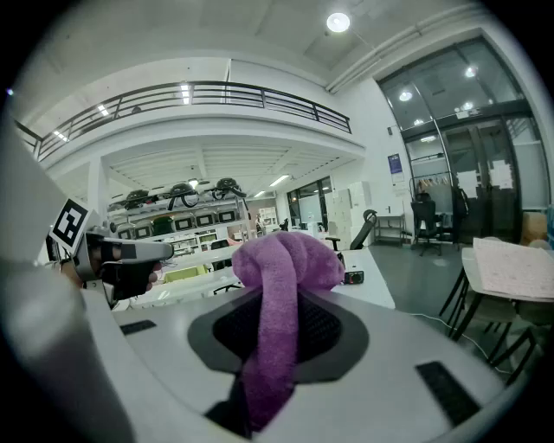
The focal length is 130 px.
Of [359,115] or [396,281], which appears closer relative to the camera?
[396,281]

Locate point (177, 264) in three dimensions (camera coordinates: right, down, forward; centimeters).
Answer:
(-135.7, 54.8, 142.4)

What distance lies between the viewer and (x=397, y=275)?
4.960 feet

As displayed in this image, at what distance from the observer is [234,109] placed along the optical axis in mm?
1451

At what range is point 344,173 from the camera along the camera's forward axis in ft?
12.015

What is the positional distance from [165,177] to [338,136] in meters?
4.262

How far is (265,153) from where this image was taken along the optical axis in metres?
2.872

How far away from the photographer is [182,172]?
270.8cm

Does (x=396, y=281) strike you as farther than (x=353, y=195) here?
No

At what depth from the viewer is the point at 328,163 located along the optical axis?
405.1cm

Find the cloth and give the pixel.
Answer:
(285,259)

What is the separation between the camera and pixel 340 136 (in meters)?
2.409

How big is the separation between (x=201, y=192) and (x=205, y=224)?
472 mm

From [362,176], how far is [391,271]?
262.1cm

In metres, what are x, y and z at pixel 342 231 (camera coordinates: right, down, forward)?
(1.817, 0.254, 3.648)

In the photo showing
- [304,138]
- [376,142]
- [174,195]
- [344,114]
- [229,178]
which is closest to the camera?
[174,195]

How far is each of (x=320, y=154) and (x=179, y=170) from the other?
3.693 m

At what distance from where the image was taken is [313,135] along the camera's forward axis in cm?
218.5
